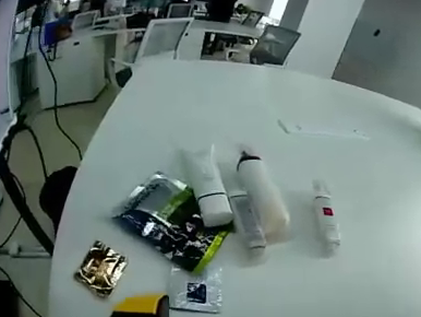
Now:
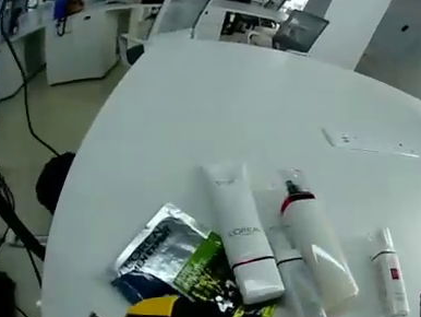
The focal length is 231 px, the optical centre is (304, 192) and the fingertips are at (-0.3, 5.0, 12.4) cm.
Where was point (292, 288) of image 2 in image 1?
[238, 213]
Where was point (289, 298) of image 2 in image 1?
[236, 221]
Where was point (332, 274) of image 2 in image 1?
[267, 204]
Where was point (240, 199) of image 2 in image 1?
[206, 161]
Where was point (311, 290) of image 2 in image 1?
[252, 215]
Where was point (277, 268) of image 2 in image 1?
[228, 200]
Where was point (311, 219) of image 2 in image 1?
[255, 172]
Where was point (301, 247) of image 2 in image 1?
[247, 189]
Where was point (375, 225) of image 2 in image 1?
[314, 179]
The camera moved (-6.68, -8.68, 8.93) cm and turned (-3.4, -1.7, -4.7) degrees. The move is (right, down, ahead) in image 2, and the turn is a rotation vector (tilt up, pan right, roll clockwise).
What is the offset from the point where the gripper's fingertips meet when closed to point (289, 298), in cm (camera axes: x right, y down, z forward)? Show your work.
Same point in image 1: (236, 221)
Lens distortion: too large to triangulate
Estimated depth ≈ 19.7 cm
Right of the camera ≈ -1.3 cm
Down from the camera ≈ 9.8 cm
From the fingertips = (right, down, depth) - fingertips = (-1.3, 9.8, 19.7) - (-0.3, 5.0, 12.4) = (-1.0, 4.8, 7.3) cm
If I closed now, would that point be between the fingertips? no
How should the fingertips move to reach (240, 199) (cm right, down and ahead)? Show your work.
Same point in image 1: (206, 161)
Lens distortion: too large to triangulate
Estimated depth ≈ 24.6 cm
Right of the camera = (x - centre x) · depth / focal length = (240 - 304) · 24.6 / 231 = -6.8 cm
Down from the camera = (y - centre y) · depth / focal length = (199 - 192) · 24.6 / 231 = 0.7 cm
From the fingertips = (right, down, depth) - fingertips = (-6.8, 0.7, 24.6) - (-0.3, 5.0, 12.4) = (-6.5, -4.3, 12.2) cm
If I closed now, would that point be between the fingertips? no
